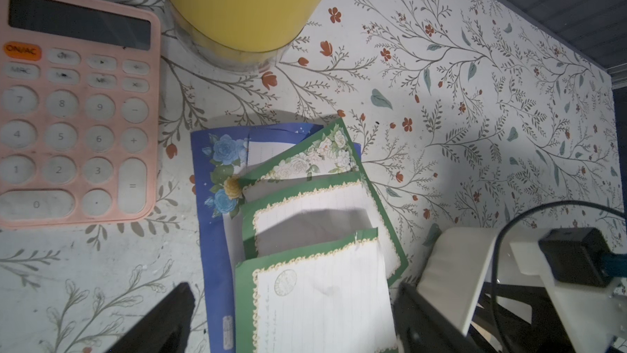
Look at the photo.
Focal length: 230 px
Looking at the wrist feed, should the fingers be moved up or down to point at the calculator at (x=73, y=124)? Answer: Should be up.
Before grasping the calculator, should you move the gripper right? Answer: No
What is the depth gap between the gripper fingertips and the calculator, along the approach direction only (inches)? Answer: The calculator: 3.1 inches.
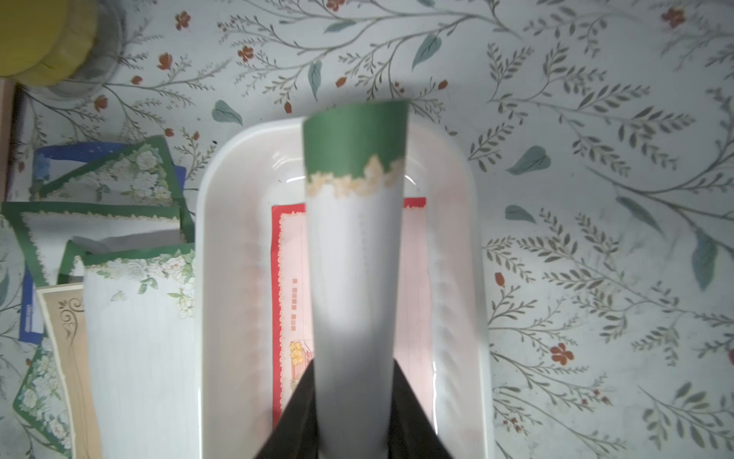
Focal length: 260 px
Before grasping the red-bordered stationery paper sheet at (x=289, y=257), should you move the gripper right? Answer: No
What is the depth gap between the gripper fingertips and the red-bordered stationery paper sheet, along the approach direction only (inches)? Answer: The red-bordered stationery paper sheet: 4.6 inches.
